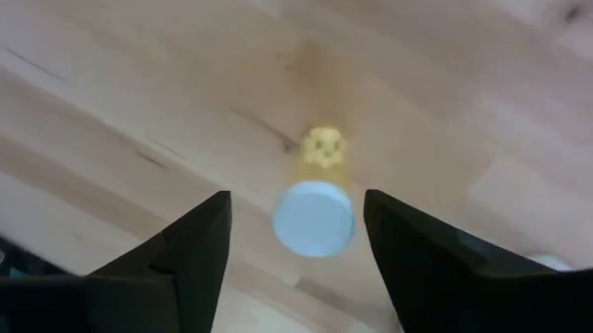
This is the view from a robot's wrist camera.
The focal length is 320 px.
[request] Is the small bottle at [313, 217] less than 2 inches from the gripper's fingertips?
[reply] Yes
